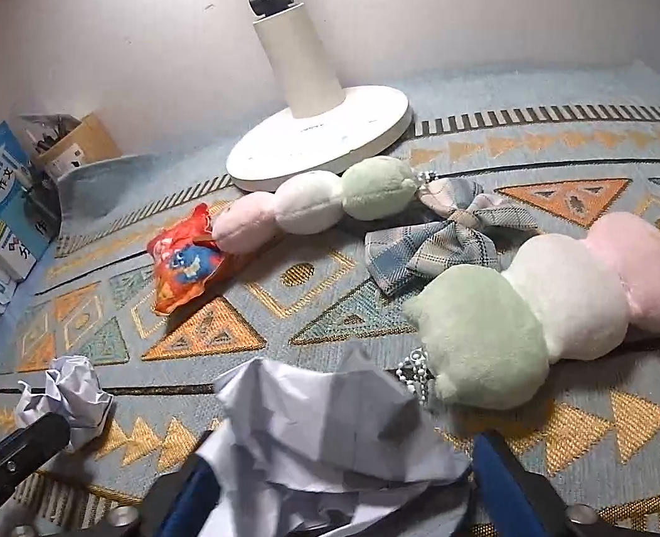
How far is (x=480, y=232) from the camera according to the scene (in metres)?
0.159

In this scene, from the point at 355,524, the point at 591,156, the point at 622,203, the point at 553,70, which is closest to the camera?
the point at 355,524

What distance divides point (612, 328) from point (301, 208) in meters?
0.144

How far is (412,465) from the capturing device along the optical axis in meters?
0.091

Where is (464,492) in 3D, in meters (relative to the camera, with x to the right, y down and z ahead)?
(0.039, 0.063, 0.093)

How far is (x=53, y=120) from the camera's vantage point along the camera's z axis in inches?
13.64

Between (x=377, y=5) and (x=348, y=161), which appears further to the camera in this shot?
(x=377, y=5)

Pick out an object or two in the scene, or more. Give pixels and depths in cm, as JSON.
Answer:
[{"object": "larger crumpled paper", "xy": [337, 473], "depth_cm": 9.4}, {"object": "plaid bow", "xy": [438, 241], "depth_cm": 15.8}]

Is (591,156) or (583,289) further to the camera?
(591,156)

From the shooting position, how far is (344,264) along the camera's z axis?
190mm

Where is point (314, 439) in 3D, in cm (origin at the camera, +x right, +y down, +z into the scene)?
(-0.4, 4.4, 9.4)

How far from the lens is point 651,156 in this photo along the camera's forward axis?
173 mm

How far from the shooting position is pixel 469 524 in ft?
0.296

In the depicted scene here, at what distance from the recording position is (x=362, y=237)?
20.0 cm

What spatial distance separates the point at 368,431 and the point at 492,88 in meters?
0.305

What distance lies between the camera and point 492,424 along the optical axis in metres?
0.110

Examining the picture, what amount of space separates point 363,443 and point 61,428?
0.484 ft

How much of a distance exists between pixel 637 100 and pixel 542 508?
323mm
